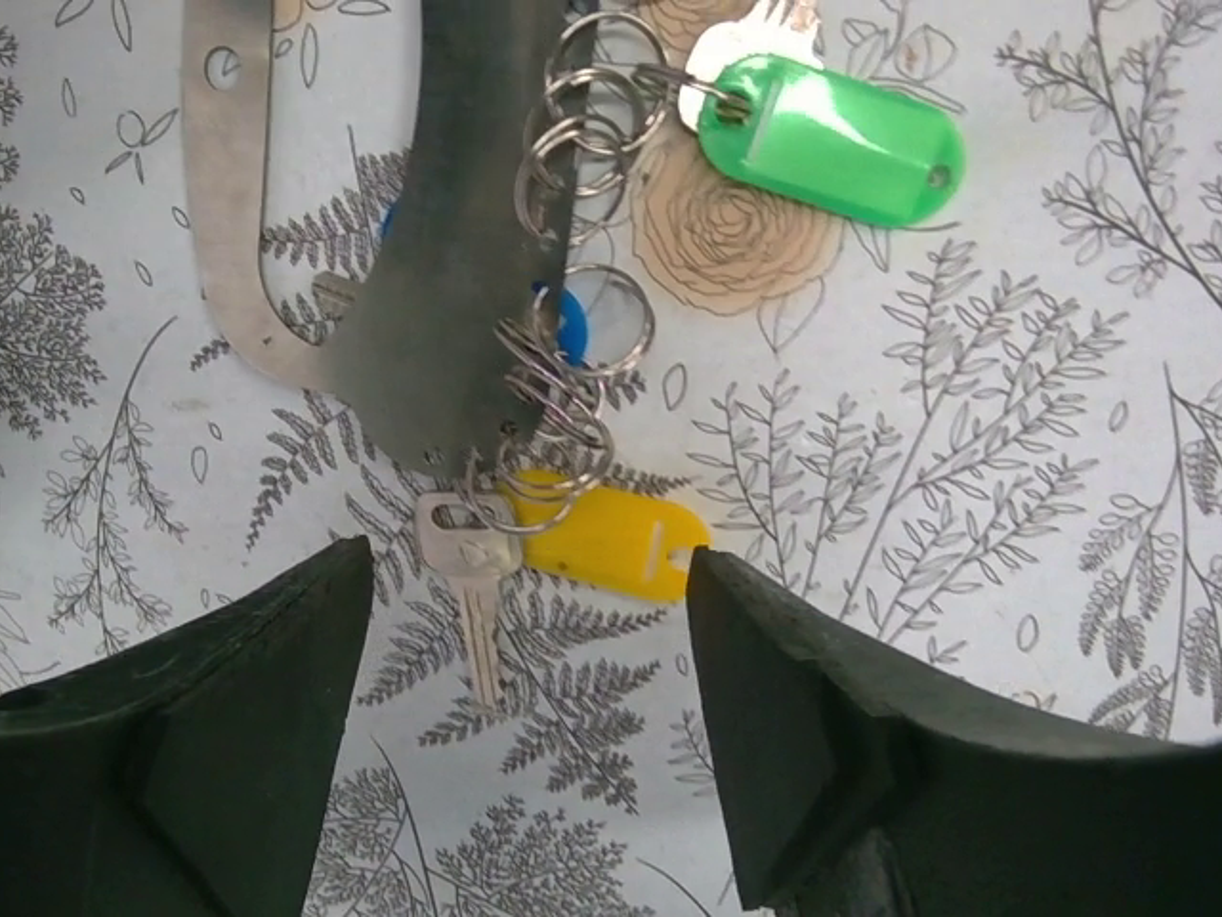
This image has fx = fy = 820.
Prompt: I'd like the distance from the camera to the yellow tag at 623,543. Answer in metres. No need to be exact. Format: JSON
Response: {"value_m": 0.18}

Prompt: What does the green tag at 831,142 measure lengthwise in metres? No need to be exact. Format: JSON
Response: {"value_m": 0.05}

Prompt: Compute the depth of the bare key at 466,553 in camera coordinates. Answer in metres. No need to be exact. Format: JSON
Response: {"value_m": 0.18}

